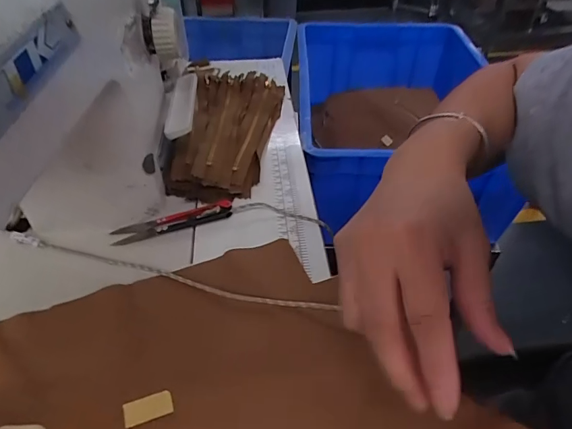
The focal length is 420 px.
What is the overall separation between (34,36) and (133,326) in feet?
0.628

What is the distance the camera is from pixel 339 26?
90.4cm

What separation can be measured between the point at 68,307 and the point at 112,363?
0.064m

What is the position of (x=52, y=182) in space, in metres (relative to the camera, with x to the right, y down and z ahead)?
(-0.182, -0.025, 0.329)

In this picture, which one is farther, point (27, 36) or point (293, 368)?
point (293, 368)

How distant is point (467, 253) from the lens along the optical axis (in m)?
0.225

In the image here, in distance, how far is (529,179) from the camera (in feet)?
1.112

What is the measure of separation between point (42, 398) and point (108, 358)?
41 mm

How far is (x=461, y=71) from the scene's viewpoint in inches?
38.38

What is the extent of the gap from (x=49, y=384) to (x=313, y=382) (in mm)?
167

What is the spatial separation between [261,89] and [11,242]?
324mm

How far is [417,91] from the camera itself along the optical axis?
943 mm

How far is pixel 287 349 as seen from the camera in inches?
11.24

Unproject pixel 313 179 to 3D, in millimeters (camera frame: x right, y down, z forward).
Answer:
(40, -51, 601)

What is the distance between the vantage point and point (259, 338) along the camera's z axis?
0.965 ft

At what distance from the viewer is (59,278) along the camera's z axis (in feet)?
1.091

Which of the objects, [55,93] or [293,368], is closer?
[55,93]

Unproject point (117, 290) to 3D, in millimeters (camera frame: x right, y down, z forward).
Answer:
(-128, 58, 320)

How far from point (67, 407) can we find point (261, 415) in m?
0.117

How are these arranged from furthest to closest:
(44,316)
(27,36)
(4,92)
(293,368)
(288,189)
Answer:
(288,189)
(44,316)
(293,368)
(27,36)
(4,92)

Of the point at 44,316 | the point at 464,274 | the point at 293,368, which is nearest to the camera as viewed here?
the point at 464,274

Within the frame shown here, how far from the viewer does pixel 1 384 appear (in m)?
0.263

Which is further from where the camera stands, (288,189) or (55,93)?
(288,189)
